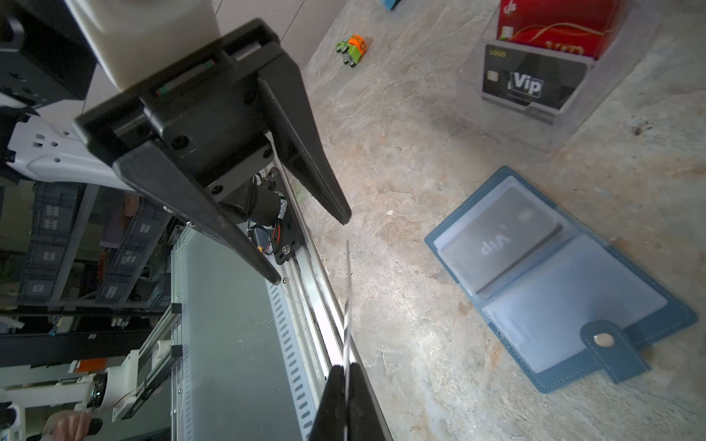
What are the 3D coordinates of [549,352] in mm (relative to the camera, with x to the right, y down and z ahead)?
(164, 84, 193)

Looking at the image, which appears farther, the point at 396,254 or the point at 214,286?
the point at 214,286

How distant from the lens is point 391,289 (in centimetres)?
30.2

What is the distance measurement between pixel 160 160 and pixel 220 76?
0.148 feet

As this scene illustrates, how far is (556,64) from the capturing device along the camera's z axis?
192 millimetres

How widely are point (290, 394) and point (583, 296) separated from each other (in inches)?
14.24

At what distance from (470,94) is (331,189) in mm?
241

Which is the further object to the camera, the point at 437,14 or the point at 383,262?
the point at 437,14

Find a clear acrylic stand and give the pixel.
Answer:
(611, 76)

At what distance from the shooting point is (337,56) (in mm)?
473

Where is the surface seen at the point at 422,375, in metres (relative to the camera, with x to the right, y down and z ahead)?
(0.086, 0.133, 0.258)

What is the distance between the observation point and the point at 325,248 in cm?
38.9

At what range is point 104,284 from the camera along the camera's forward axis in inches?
88.63

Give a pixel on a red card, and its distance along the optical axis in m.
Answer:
[554, 22], 0.197 m

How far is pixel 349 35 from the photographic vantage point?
0.462 metres

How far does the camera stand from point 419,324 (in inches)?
10.63

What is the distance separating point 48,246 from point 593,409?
2.788 meters

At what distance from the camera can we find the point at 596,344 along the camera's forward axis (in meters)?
0.164

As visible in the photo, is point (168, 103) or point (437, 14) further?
point (437, 14)
